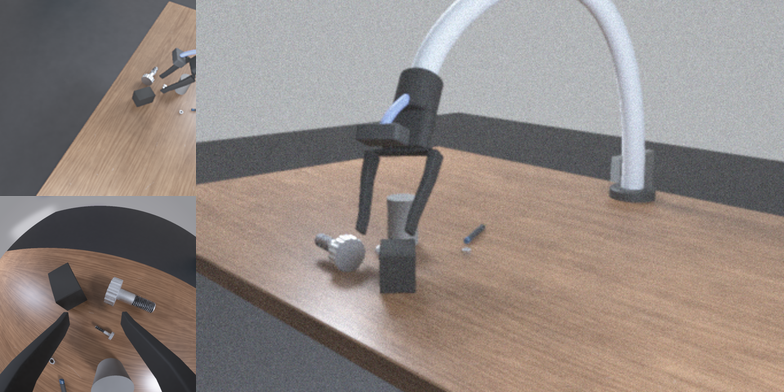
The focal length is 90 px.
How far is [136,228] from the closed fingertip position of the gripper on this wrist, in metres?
2.14

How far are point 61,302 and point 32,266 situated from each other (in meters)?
0.23

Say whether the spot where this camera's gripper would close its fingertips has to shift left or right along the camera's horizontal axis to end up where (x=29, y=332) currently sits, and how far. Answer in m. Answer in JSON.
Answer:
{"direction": "left", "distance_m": 0.153}

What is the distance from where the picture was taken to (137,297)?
13.5cm

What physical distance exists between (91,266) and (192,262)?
213.5 centimetres

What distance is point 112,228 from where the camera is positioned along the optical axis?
1.44 m

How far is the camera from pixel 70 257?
0.763 ft

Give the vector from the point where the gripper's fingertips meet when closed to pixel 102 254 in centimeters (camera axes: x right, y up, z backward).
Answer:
(1.6, 14.2, -11.1)

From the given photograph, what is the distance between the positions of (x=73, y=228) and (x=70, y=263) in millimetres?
1975

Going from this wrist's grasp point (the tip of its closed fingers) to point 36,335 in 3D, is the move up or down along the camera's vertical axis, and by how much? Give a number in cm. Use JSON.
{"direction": "down", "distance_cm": 5.8}

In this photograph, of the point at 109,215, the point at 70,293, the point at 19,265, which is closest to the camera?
the point at 70,293

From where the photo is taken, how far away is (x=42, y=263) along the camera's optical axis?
0.781 ft

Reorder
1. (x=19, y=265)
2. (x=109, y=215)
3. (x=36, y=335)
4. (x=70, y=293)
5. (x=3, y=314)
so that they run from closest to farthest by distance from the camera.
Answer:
(x=70, y=293)
(x=36, y=335)
(x=3, y=314)
(x=19, y=265)
(x=109, y=215)

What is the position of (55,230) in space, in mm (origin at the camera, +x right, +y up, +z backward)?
(-1093, 1642, -1724)

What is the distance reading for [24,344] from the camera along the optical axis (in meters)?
0.14

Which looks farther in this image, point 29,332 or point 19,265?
point 19,265

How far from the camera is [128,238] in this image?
126.2cm

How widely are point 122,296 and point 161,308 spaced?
9.8cm

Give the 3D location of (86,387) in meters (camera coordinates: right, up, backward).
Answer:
(-0.021, -0.174, -0.101)

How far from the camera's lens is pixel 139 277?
0.613ft

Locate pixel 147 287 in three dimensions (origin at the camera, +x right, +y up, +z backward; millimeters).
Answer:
(108, 13, -175)

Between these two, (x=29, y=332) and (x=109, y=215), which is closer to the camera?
(x=29, y=332)

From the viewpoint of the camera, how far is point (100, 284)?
0.19m

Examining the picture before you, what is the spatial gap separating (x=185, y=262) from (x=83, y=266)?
6.164 ft

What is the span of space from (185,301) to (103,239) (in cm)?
145.5

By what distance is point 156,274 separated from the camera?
18.8 cm
